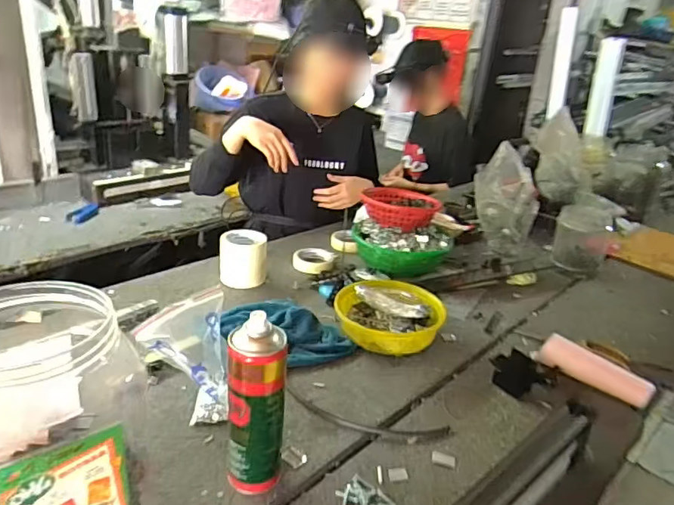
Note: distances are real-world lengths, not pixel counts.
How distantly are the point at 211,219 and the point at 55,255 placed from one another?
0.515m

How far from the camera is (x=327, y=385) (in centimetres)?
84.3

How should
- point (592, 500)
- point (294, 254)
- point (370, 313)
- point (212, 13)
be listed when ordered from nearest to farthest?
point (592, 500), point (370, 313), point (294, 254), point (212, 13)

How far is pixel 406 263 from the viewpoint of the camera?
1224 millimetres

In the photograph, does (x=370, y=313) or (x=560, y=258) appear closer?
(x=370, y=313)

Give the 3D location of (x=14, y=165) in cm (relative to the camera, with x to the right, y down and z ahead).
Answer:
(-113.1, -30.7, 183.3)

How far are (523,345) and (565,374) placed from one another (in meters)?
0.116

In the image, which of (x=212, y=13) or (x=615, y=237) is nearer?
(x=615, y=237)

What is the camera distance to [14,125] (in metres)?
1.794

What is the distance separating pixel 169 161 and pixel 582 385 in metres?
1.837

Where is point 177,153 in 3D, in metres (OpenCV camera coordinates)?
(-0.679, -0.420, 2.223)

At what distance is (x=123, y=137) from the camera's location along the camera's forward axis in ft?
6.960

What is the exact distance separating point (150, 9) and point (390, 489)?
7.391 ft

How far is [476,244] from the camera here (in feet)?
5.110

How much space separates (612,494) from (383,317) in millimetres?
1817

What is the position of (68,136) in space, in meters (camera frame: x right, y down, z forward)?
(-1.069, -0.462, 2.079)

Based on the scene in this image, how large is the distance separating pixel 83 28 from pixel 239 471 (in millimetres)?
1843

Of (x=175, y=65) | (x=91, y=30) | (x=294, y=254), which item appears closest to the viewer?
(x=294, y=254)

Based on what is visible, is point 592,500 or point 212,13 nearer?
point 592,500

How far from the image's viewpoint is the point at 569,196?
1.799 m

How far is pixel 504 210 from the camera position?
150.9 cm

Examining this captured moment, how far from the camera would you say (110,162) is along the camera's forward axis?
83.22 inches

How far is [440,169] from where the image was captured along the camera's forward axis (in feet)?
8.092
